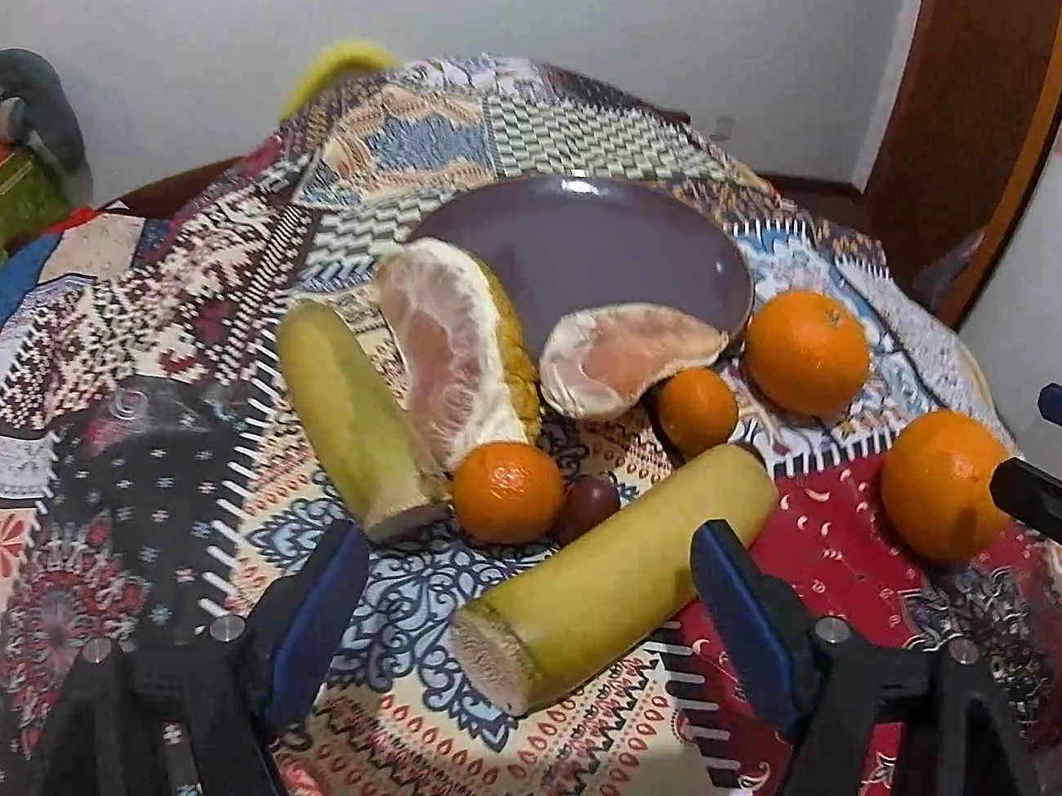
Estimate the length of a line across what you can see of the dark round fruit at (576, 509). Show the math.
Physical size ≈ 2.4 cm
Edges: (555, 525), (613, 484)
Size in the image = √((613 - 555)² + (525 - 484)²) = 71 px
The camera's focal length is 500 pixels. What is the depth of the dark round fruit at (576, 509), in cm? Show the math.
Distance = focal length · physical size / size in the image = 500 · 2.4 / 71 = 16.9 cm
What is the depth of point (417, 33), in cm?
108.4
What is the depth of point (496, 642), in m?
0.114
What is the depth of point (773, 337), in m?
0.200
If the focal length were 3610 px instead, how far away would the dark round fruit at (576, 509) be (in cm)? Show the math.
Distance = focal length · physical size / size in the image = 3610 · 2.4 / 71 = 122.0 cm
